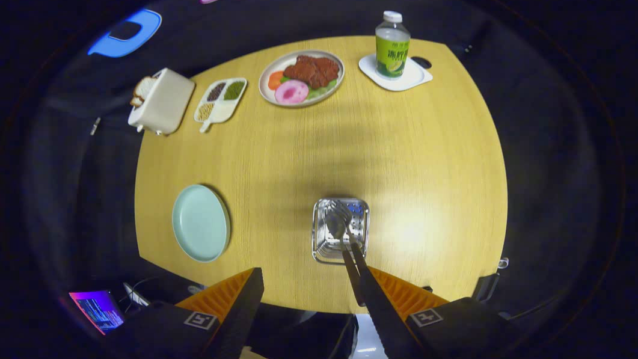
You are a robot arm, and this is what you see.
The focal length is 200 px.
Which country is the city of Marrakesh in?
Marrakesh is in Morocco.
Tell me the distance between the camera and the divided dish at pixel (x=220, y=99). Give it in centimetres. Round it.
I'd say 46 cm.
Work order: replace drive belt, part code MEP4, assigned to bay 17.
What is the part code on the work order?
The part code is MEP4.
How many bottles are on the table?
There is one bottle on the table.
Give the 3D distance separating the food plate at pixel (x=301, y=77) and the bare mint-green round plate at pixel (x=200, y=223). Give it in centimetres. Round it.
About 46 cm apart.
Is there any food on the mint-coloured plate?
No, the mint-coloured plate is empty.
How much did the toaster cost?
Can't tell from the photo.
